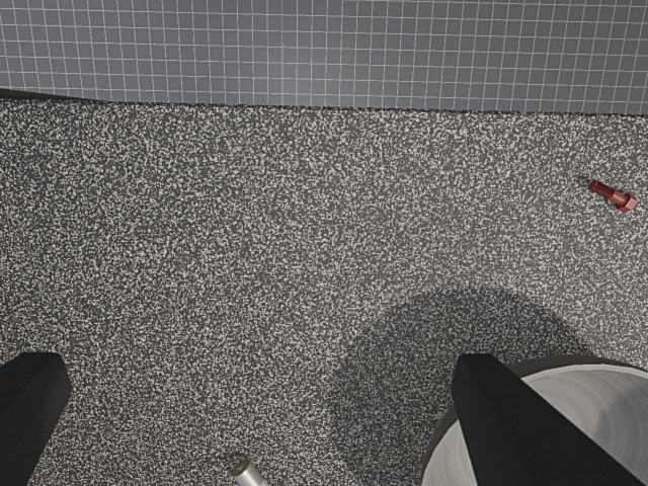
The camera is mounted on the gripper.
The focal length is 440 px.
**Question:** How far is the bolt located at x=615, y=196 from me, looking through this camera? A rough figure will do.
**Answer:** Maybe 10 in.

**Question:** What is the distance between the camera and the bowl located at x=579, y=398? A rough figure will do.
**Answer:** Its depth is about 11 in.

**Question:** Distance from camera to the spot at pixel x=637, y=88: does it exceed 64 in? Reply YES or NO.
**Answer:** NO.

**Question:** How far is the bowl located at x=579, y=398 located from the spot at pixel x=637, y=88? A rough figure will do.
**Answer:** It's about 34 in.

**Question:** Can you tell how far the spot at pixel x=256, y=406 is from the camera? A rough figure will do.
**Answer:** Estimated at 11 in.

